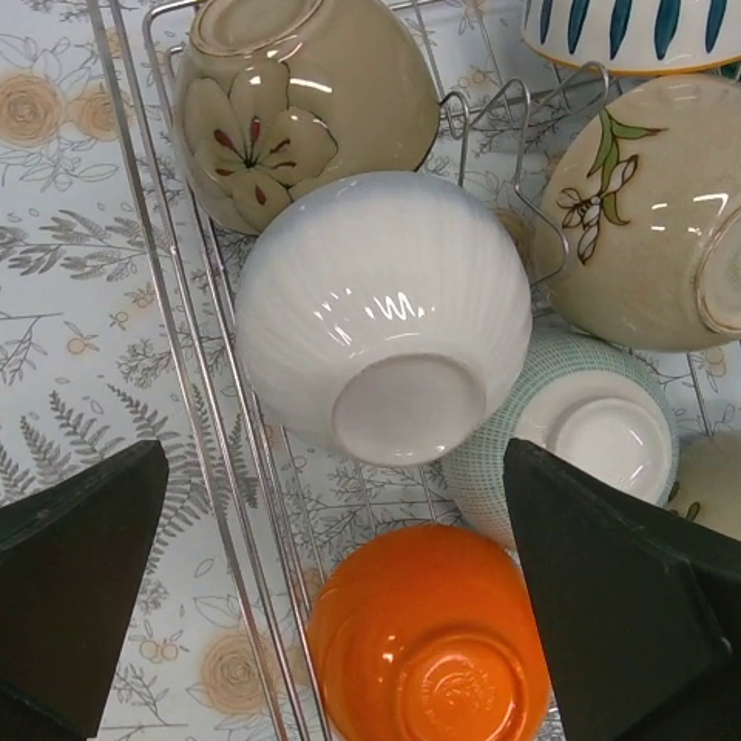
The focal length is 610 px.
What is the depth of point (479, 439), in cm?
26.3
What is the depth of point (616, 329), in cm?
25.2
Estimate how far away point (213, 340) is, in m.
0.316
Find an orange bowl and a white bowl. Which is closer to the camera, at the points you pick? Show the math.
Orange bowl: at (422, 632), depth ≈ 24.0 cm
White bowl: at (385, 300), depth ≈ 19.1 cm
Depths: 19.1 < 24.0
Closer to the camera: white bowl
